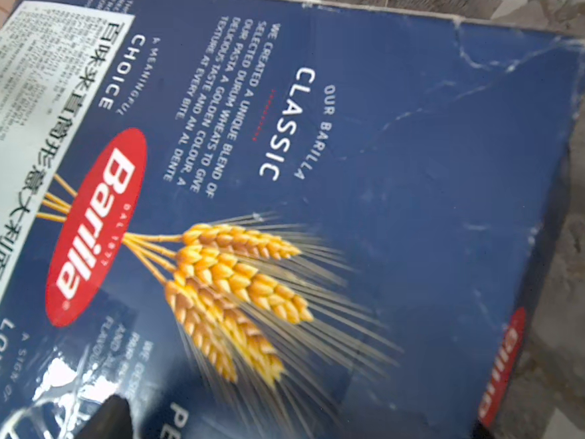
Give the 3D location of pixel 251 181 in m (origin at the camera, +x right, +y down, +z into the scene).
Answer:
(-0.010, -0.009, 0.107)

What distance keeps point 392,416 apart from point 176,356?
0.048 metres

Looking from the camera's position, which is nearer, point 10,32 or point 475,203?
point 475,203

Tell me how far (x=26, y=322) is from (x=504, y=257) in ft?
0.392

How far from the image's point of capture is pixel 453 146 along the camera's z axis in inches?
3.50

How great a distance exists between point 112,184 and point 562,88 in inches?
4.35

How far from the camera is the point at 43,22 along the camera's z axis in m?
0.157

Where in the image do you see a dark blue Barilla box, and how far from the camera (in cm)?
(284, 186), 10.3 cm

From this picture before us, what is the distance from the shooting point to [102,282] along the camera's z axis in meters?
0.117

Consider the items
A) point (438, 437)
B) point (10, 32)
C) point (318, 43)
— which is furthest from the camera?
point (10, 32)

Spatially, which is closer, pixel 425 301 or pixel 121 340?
pixel 425 301

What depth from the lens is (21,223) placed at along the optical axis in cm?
13.4

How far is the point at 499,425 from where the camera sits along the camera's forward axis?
0.459 feet

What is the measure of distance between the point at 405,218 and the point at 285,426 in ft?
0.144

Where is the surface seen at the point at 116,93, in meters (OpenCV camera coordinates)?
(-0.055, -0.037, 0.133)

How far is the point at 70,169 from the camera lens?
0.132 m

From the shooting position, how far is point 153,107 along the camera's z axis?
0.412ft

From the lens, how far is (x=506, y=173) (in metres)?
0.084
